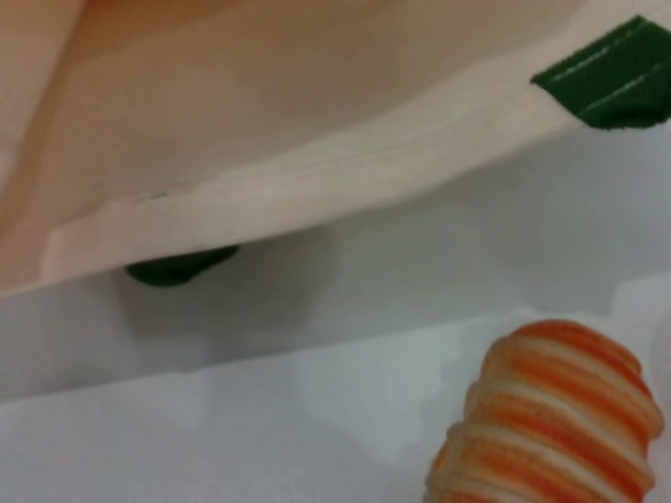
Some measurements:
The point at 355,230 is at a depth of 26.9 centimeters.
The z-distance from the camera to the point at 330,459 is 22.8 centimeters.
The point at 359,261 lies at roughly 26.4 centimeters from the camera.
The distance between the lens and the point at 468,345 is 24.9 centimeters.
